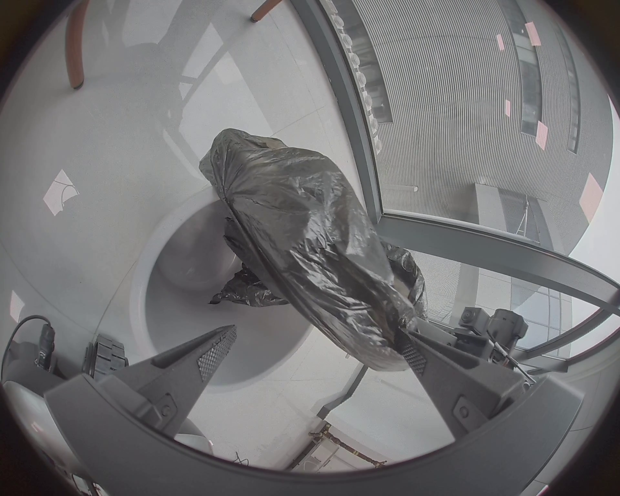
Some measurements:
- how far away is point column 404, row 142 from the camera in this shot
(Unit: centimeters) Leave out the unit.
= 54.3
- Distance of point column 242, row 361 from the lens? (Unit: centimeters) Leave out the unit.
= 17.6
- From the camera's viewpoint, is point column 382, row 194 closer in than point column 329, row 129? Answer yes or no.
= No.
